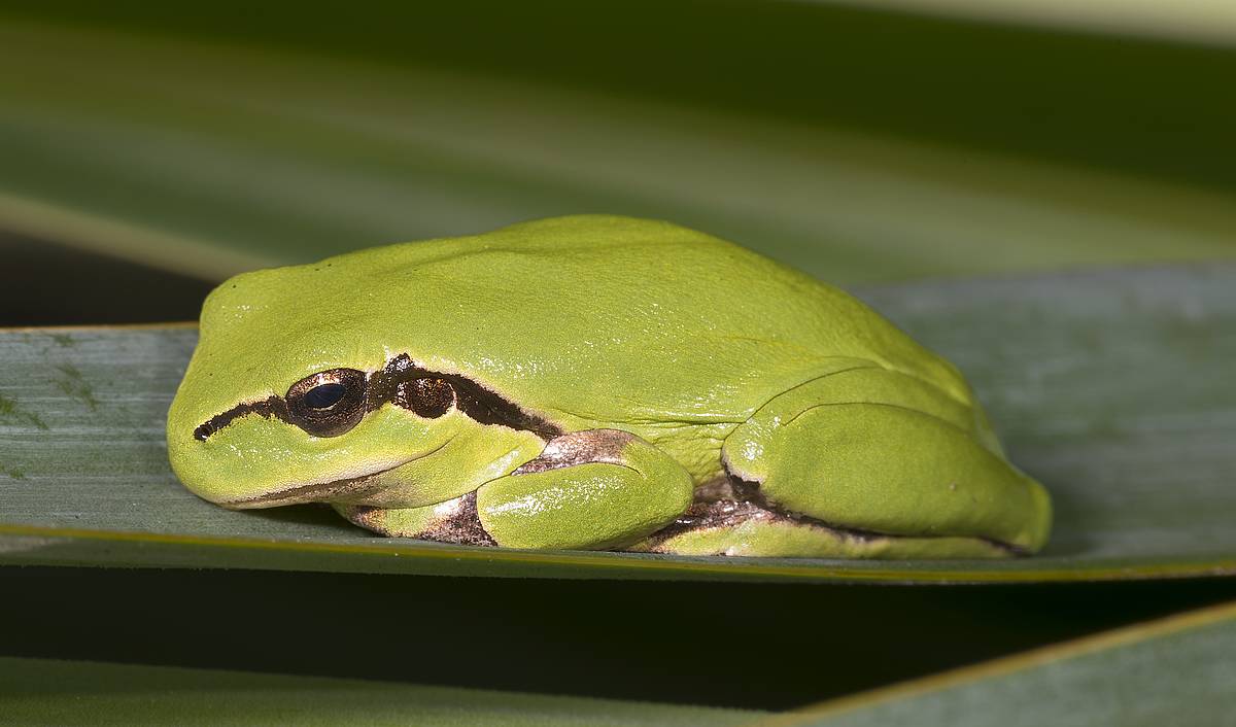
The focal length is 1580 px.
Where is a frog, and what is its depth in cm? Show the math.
Location: (593, 401)
Endpoints: (192, 364), (1044, 493)
Apparent size = √((1044 - 192)² + (493 - 364)²) = 862 px
Actual size ≈ 4.0 cm
Distance from the camera = focal length · actual size / apparent size = 1580 · 4.0 / 862 = 7.3 cm
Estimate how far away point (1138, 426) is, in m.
0.083
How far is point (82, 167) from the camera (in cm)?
8.7
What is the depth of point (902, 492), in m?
0.074
